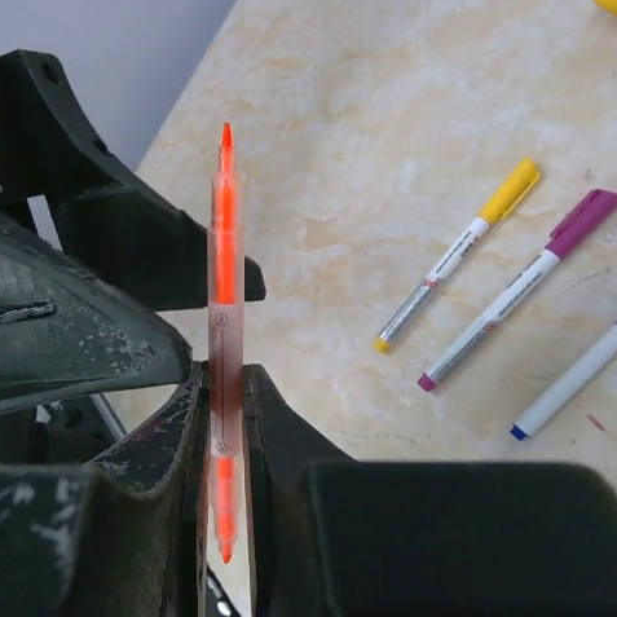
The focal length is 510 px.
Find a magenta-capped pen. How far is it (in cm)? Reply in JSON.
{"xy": [599, 203], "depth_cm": 25.5}
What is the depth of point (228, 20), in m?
0.601
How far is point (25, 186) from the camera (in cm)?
18.0
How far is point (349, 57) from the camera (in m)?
0.435
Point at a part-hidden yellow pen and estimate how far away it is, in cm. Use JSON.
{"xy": [524, 176], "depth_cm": 28.7}
